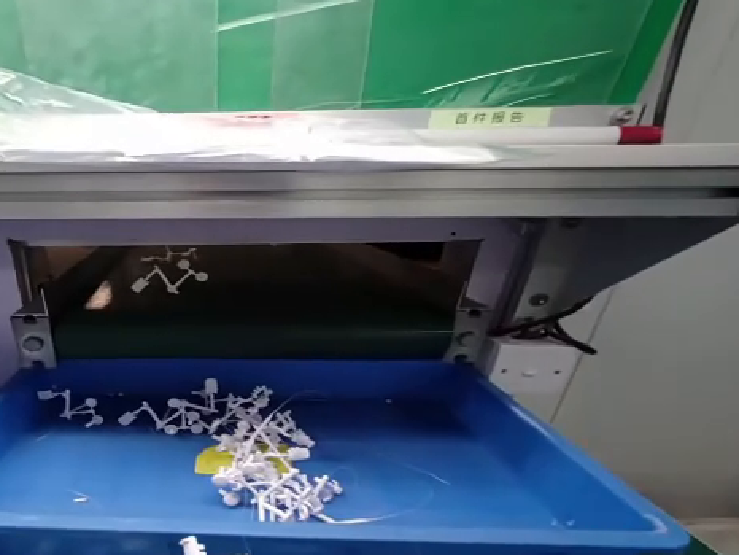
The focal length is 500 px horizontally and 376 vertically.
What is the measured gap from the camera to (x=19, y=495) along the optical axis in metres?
0.353

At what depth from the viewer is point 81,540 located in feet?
1.010

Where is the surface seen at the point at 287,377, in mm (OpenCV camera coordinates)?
(-103, 178, 691)

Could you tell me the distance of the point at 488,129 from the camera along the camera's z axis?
56.8 cm

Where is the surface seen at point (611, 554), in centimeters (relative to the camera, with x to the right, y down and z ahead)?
(16.6, 25.6, 38.4)

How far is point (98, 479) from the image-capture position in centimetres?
40.5

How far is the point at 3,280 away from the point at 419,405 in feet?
1.847

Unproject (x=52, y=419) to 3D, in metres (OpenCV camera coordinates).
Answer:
(-0.361, 0.214, 0.496)

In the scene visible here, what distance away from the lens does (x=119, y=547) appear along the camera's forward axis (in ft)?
1.048

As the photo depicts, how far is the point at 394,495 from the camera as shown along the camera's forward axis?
471mm

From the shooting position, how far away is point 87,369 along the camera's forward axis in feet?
2.080

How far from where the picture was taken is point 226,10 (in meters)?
0.487

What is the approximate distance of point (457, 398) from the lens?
687mm
